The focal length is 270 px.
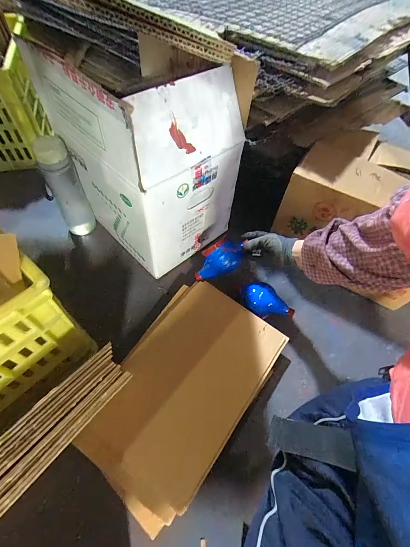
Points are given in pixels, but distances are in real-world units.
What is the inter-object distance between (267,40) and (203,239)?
1.574 feet

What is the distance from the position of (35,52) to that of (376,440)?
0.74 m

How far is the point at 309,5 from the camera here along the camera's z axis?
28.19 inches

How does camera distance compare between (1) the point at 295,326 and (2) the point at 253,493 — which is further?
(1) the point at 295,326

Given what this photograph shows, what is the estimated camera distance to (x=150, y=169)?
0.49 metres

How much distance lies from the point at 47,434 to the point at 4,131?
3.173 ft

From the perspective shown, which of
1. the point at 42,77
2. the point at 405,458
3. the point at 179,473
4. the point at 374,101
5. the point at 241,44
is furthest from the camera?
the point at 374,101

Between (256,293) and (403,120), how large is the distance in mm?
736

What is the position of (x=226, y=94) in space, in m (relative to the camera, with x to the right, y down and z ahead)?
(0.043, -0.362, 0.538)

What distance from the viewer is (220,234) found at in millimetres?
868

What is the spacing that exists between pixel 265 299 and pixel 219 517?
1.442 feet

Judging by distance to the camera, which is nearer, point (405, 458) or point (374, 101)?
point (405, 458)

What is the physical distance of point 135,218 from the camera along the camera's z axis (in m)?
0.60

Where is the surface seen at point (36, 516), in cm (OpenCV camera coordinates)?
(-32.1, 46.2, 50.6)

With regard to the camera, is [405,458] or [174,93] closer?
[405,458]

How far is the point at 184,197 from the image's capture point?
1.934 ft

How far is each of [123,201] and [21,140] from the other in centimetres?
62.7

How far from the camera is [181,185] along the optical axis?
56.0 centimetres

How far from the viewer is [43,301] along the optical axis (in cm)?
40.2

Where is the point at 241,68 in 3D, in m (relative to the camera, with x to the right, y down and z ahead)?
(0.072, -0.402, 0.522)

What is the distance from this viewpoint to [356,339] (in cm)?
68.6

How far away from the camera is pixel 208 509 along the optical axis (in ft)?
1.64

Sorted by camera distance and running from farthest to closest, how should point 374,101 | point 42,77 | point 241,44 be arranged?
point 374,101, point 241,44, point 42,77
